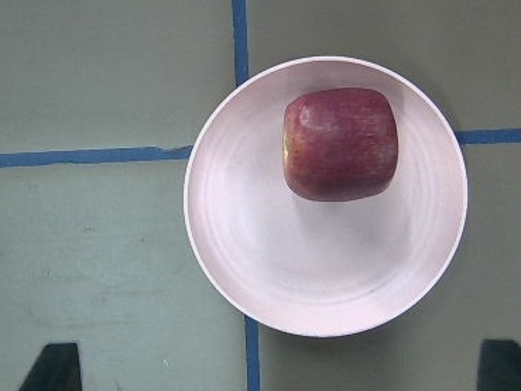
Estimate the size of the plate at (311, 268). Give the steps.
True size ≈ 19.6 cm
Edges: (184, 196), (466, 196)
Size in the image = 466 − 184 = 282 px
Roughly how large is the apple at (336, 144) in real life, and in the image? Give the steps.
True size ≈ 6.9 cm
Edges: (283, 144), (397, 144)
Size in the image = 397 − 283 = 114 px
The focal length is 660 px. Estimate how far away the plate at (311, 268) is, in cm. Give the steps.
Depth = focal length × true size ÷ size in the image = 660 × 19.6 ÷ 282 = 45.9 cm
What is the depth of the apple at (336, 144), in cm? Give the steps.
Depth = focal length × true size ÷ size in the image = 660 × 6.9 ÷ 114 = 39.9 cm
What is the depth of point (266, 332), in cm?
50.0
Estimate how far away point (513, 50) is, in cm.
46.5
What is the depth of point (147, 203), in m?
0.48
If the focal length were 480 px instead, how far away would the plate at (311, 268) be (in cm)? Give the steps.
Depth = focal length × true size ÷ size in the image = 480 × 19.6 ÷ 282 = 33.4 cm
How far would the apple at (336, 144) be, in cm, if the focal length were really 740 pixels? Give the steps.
Depth = focal length × true size ÷ size in the image = 740 × 6.9 ÷ 114 = 44.8 cm
